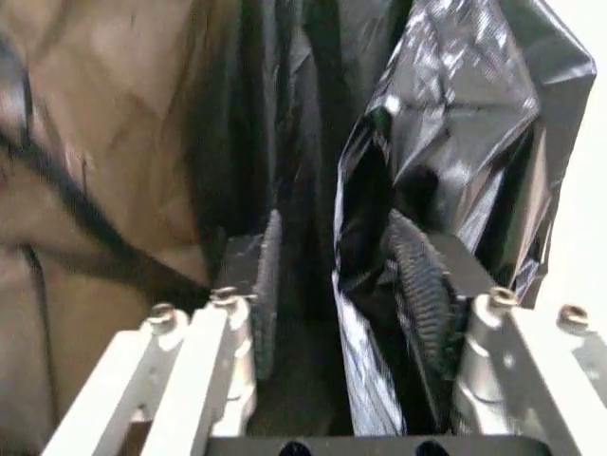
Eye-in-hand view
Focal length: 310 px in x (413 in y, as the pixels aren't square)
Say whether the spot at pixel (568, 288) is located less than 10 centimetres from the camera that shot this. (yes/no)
no

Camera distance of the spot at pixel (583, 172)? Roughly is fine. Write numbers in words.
twenty-four centimetres

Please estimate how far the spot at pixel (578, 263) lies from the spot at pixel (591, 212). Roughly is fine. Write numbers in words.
four centimetres

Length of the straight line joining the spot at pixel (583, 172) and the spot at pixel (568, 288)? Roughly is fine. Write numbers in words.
nine centimetres

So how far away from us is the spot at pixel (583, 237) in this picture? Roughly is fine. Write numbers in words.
twenty-six centimetres

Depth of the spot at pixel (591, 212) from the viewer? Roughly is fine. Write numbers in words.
twenty-five centimetres

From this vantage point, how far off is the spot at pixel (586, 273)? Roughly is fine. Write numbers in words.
twenty-seven centimetres

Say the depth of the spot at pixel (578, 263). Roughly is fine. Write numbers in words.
twenty-seven centimetres

